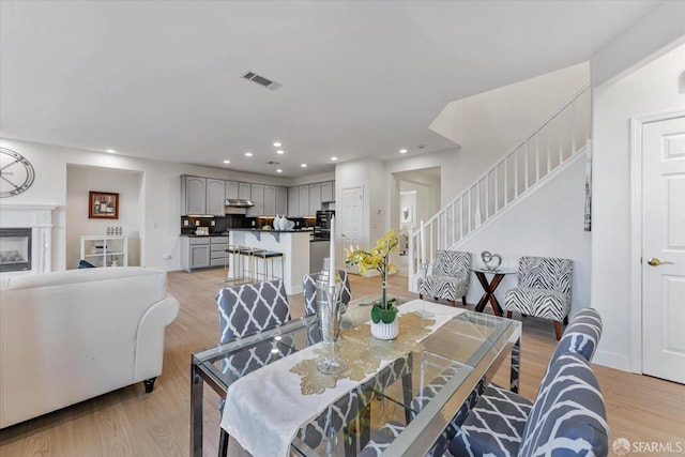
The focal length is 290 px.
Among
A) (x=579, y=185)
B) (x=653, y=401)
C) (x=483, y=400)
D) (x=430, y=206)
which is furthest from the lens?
(x=430, y=206)

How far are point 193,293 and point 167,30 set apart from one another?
379 cm

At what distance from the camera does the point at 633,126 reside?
2.28m

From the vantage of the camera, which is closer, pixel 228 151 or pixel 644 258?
pixel 644 258

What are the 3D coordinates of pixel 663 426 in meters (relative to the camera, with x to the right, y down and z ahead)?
(1.88, 1.16, 1.71)

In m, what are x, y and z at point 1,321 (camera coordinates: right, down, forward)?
(-1.75, 0.48, 1.50)

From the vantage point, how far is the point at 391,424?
0.94 meters

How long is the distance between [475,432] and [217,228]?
8014 mm

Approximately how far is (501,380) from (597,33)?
2.69 metres

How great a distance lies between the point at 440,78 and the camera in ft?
9.41

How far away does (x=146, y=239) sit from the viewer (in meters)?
6.52

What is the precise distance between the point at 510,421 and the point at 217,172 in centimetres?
787

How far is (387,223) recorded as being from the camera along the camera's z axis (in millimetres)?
6793

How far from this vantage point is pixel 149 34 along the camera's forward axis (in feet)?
7.14

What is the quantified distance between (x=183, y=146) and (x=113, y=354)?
14.8ft

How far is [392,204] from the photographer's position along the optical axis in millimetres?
6824

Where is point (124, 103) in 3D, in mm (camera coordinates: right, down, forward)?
(-2600, -1495, 3477)

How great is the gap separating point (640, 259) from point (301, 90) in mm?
3364

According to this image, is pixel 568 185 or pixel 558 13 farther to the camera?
pixel 568 185

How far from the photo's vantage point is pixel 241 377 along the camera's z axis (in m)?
1.06

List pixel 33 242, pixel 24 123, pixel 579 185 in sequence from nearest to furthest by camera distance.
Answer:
pixel 579 185 → pixel 24 123 → pixel 33 242

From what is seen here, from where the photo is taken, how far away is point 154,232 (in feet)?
21.8

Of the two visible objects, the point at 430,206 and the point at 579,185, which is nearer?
the point at 579,185
